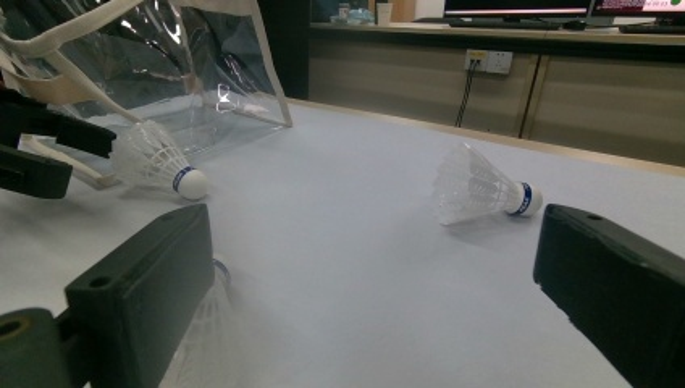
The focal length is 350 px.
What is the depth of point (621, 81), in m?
1.171
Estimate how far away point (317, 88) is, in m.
1.881
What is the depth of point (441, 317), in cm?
18.9
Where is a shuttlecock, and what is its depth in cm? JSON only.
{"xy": [151, 164], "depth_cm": 29.1}
